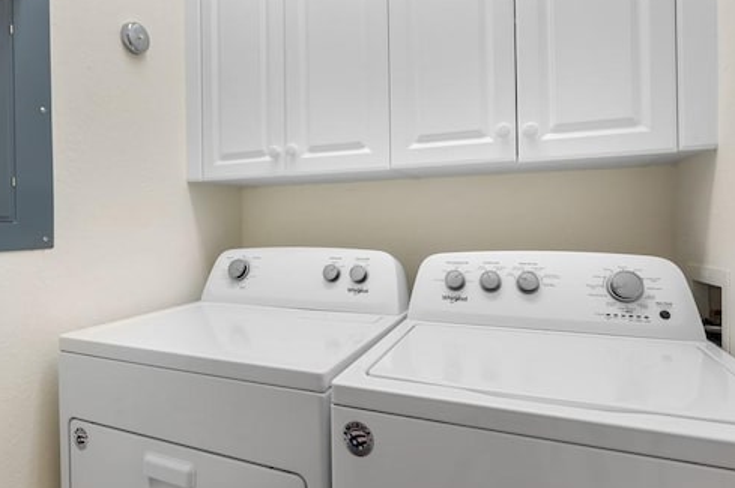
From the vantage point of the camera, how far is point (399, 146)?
1.22 metres

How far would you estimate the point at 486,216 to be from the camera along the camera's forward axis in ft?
4.77

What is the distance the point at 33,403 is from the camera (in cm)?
99

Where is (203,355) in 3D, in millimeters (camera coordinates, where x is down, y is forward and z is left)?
(221, 859, 329)

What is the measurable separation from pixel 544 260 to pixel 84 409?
45.6 inches

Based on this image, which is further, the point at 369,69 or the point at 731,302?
the point at 369,69

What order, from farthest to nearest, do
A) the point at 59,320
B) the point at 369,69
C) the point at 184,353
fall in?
the point at 369,69
the point at 59,320
the point at 184,353

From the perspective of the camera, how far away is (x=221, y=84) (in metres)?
1.39

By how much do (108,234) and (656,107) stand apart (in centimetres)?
139

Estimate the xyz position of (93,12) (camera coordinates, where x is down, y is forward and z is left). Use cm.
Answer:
(-62, 109, 74)

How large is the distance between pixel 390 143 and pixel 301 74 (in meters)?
0.36

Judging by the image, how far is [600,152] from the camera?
107 centimetres

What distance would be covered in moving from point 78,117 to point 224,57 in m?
0.51

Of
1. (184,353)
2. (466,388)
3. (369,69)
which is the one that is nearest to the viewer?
(466,388)

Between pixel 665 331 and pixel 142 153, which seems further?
pixel 142 153

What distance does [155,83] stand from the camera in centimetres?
130

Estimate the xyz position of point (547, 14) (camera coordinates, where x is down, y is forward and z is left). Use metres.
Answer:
(-0.56, 1.07, -0.43)

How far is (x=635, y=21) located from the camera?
40.2 inches

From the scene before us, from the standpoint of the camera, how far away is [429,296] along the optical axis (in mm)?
1217

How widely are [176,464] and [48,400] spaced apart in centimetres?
43

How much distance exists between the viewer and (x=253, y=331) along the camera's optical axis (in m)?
1.09

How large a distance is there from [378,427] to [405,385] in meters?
0.08
